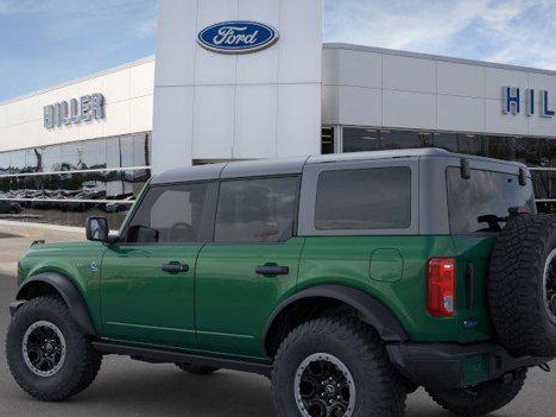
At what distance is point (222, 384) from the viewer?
22.5 ft

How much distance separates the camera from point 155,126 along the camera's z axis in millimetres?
23481

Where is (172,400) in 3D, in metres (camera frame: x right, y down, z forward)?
(-0.83, 1.53, 6.27)

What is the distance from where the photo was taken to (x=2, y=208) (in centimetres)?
3913

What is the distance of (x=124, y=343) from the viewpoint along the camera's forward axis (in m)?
5.94

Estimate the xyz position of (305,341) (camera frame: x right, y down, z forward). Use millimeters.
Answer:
(167, 795, 4725)

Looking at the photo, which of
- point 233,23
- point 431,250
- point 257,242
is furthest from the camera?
point 233,23

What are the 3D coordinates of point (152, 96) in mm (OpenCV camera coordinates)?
(-3962, -3525, 25358)

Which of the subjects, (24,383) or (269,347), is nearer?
(269,347)

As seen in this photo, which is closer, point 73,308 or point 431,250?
point 431,250

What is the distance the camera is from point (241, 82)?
75.3 ft

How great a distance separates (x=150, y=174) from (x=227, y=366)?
2032cm

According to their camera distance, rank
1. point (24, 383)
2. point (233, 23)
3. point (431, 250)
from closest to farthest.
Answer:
point (431, 250) → point (24, 383) → point (233, 23)

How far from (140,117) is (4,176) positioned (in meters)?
15.5

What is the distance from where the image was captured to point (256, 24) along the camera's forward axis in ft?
75.3

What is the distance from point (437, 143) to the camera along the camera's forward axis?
27323mm

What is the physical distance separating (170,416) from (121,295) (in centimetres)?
96

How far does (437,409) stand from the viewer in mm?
5964

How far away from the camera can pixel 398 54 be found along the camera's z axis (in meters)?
25.9

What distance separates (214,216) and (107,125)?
23.6m

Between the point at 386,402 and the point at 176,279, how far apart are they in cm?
183

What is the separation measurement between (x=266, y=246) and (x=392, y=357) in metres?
1.16

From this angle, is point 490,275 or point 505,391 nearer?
point 490,275
